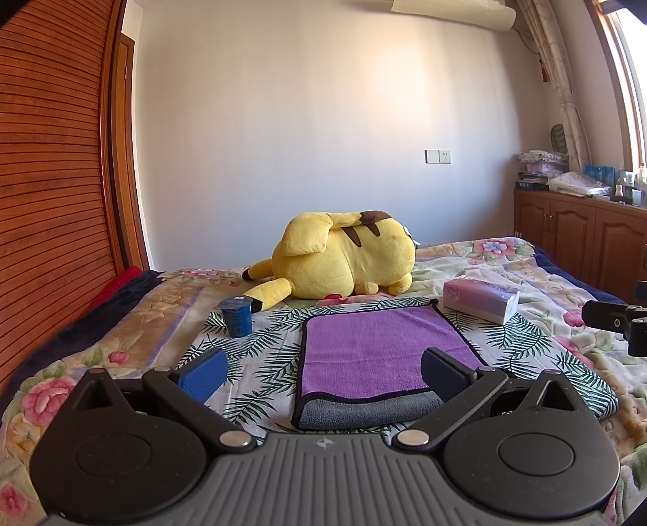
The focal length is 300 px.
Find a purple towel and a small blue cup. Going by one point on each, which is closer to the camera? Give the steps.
Purple towel: pixel (376, 352), depth ≈ 46.5 cm
Small blue cup: pixel (237, 318), depth ≈ 53.4 cm
Compare the depths: 46.5 < 53.4
Closer to the camera: purple towel
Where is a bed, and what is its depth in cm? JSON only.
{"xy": [546, 283], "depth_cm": 69.8}
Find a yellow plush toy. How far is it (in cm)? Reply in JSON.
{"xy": [344, 259], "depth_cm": 74.4}
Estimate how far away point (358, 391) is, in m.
0.378
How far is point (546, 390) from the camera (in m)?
0.074
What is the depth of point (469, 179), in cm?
164.3
